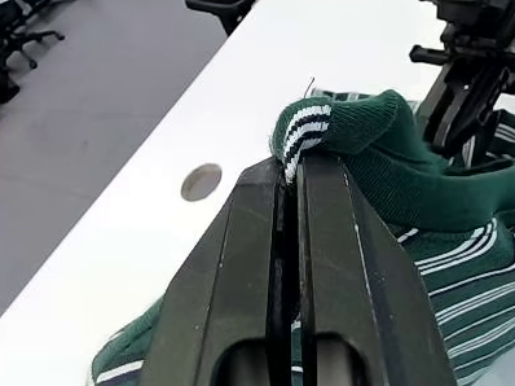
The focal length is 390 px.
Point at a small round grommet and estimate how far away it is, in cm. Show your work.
Location: (201, 181)
Endpoints: (182, 198), (219, 167)
Size in the image = √((219 − 182)² + (198 − 167)²) = 48 px
True size ≈ 5.2 cm
Distance = focal length × true size ÷ size in the image = 390 × 5.2 ÷ 48 = 42.2 cm
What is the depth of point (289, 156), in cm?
8.3
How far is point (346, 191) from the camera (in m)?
0.07
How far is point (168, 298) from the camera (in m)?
0.06
